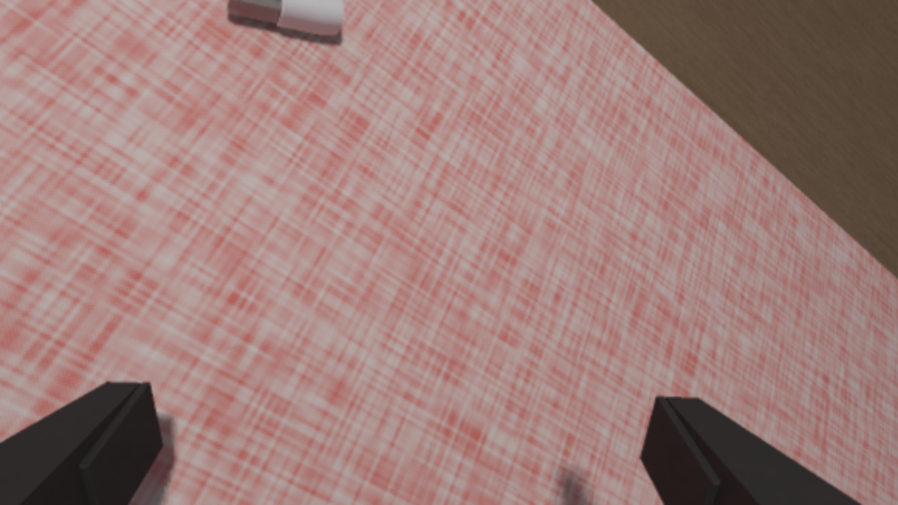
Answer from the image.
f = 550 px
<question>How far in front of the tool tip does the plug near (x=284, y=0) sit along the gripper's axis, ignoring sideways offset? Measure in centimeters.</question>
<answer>8.8 centimeters</answer>
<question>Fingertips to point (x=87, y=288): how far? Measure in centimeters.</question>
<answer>8.4 centimeters</answer>
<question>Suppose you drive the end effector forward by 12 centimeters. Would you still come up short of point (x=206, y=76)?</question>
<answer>No</answer>
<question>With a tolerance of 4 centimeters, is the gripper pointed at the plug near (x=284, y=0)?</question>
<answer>No</answer>
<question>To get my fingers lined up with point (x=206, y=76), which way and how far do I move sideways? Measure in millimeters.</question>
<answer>58 millimeters to the left</answer>
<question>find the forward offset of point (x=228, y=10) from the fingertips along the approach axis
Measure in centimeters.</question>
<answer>8.6 centimeters</answer>
